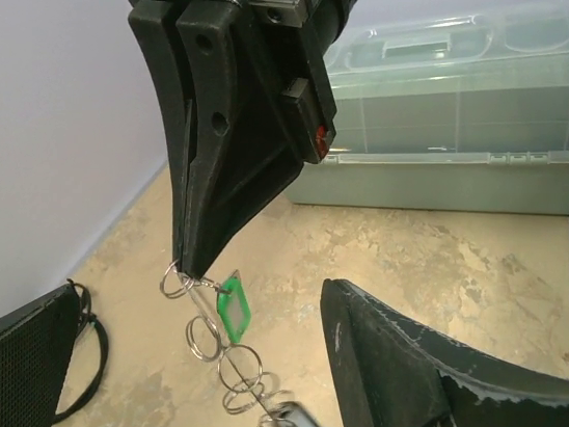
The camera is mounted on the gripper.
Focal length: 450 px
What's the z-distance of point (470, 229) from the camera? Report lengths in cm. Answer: 63.2 cm.
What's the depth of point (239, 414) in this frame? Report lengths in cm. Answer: 49.8 cm.
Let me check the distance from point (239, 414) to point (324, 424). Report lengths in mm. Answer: 95 mm.
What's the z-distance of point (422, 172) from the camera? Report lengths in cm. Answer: 61.7 cm.
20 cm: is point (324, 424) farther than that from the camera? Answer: Yes.
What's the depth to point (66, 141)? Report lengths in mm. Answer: 751 mm.
